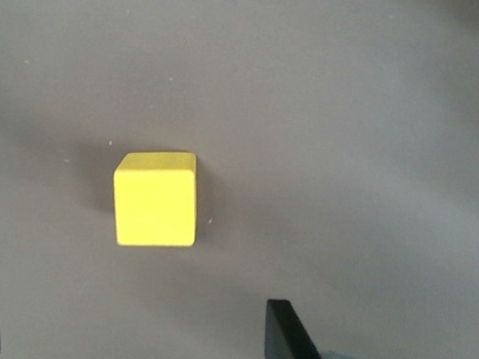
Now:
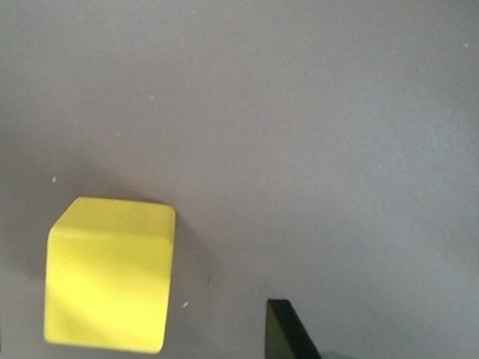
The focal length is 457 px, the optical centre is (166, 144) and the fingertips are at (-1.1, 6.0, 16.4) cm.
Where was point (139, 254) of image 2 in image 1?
[172, 182]
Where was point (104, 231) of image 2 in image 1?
[148, 170]
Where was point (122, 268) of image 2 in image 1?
[162, 195]
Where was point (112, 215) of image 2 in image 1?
[153, 161]
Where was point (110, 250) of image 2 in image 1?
[153, 181]
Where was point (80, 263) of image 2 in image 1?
[135, 192]
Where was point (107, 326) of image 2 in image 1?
[156, 232]
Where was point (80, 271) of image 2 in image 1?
[135, 197]
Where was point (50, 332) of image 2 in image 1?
[120, 238]
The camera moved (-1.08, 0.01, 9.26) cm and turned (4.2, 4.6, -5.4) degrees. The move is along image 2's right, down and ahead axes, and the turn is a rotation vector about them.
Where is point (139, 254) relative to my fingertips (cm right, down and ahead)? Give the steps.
Same point in image 1: (172, 182)
Lens distortion: small
Corrected for the turn = (172, 182) rotated by (-4.2, -4.6, 5.4) degrees = (130, 215)
Parallax in y = 215 − 254 = -39 px
Pixels from centre = 215 − 144 = 71 px
Depth = (focal length × move down − pixels from centre × move ahead) ÷ parallax = (457 × 0.01 − 71 × 9.26) ÷ (-39) = (4.57 − 657.46) ÷ (-39) = -652.89 ÷ (-39) = 16.7 cm
Right of the camera = (x − centre x) × depth ÷ focal length = (139 − 166) × 16.7 ÷ 457 = -1.0 cm
Down from the camera = (y − centre y) × depth ÷ focal length = (254 − 144) × 16.7 ÷ 457 = 4.0 cm
Offset = (right, down, depth) − fingertips = (-1.0, 4.0, 16.7) − (-1.1, 6.0, 16.4) = (0.1, -2.0, 0.3) cm
Between the fingers? no
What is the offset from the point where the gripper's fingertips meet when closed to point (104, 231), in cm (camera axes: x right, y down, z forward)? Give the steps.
Same point in image 1: (148, 170)
Lens distortion: small
Corrected for the turn = (148, 170) rotated by (-4.2, -4.6, 5.4) degrees = (107, 200)
Parallax in y = 200 − 231 = -31 px
Pixels from centre = 200 − 144 = 56 px
Depth = (focal length × move down − pixels from centre × move ahead) ÷ parallax = (457 × 0.01 − 56 × 9.26) ÷ (-31) = (4.57 − 518.56) ÷ (-31) = -513.99 ÷ (-31) = 16.6 cm
Right of the camera = (x − centre x) × depth ÷ focal length = (104 − 166) × 16.6 ÷ 457 = -2.3 cm
Down from the camera = (y − centre y) × depth ÷ focal length = (231 − 144) × 16.6 ÷ 457 = 3.2 cm
Offset = (right, down, depth) − fingertips = (-2.3, 3.2, 16.6) − (-1.1, 6.0, 16.4) = (-1.2, -2.8, 0.2) cm
Between the fingers? no
